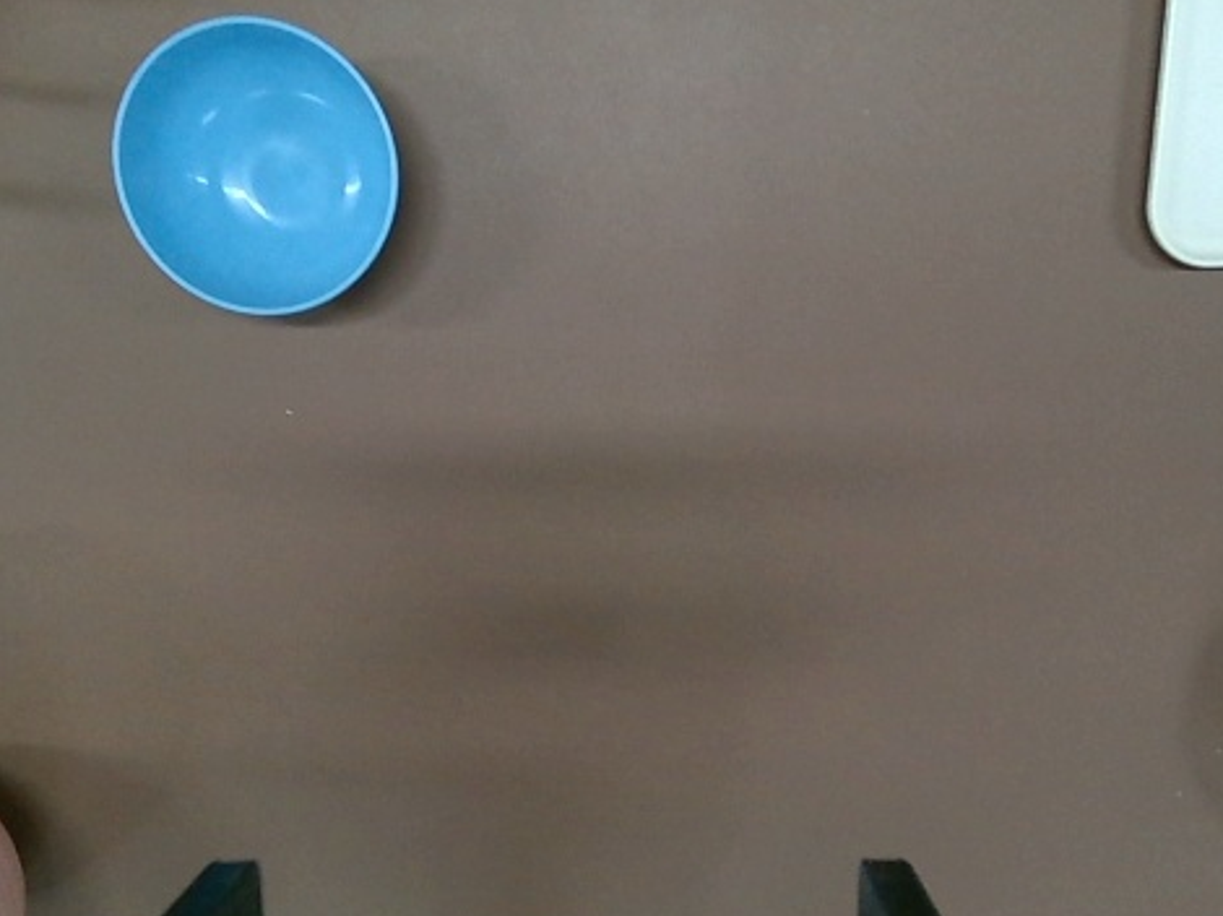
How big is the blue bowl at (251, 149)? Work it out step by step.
Real size: about 13.5 cm
Edge pixels: (255, 19), (255, 313)
Size in pixels = 313 - 19 = 294 px
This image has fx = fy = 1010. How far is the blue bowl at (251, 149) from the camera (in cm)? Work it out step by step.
Depth = focal length * real size / size in pixels = 1010 * 13.5 / 294 = 46.4 cm
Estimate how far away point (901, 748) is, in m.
0.60
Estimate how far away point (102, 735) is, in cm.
60.7
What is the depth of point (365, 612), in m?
0.58
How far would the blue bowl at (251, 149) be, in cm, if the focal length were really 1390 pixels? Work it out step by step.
Depth = focal length * real size / size in pixels = 1390 * 13.5 / 294 = 63.8 cm
